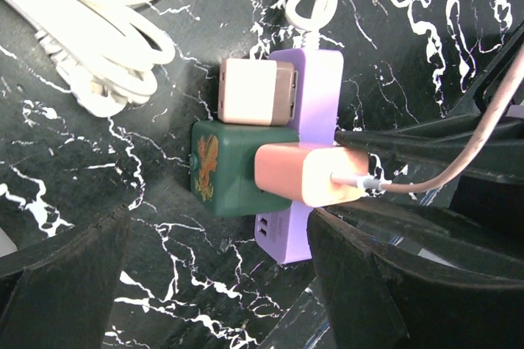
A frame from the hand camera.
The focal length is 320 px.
(1) Which side edge of the image does the white power strip at (101,53) manage to be nearer to than the green block at (227,143), right or left? Return JSON.
Solution: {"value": "left"}
(2) If the box drawn around the beige cube adapter at (257,81) is expanded until it covers the white power strip at (101,53) too, which vertical edge of the box stays where it was, the right or left one? Return JSON.
Solution: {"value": "right"}
